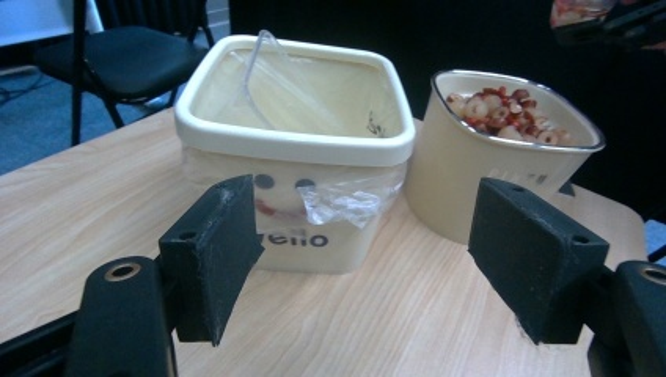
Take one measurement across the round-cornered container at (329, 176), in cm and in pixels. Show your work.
True size ≈ 14.3 cm
Edge pixels: (183, 142), (404, 171)
Size in the image = sqrt((404 - 183)^2 + (171 - 142)^2) = 223 px
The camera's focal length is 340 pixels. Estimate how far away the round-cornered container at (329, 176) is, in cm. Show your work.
Depth = focal length * true size / size in the image = 340 * 14.3 / 223 = 21.8 cm
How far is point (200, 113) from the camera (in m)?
0.241
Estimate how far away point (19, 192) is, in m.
0.333
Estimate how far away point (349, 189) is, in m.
0.226
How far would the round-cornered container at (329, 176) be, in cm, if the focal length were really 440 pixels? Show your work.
Depth = focal length * true size / size in the image = 440 * 14.3 / 223 = 28.2 cm
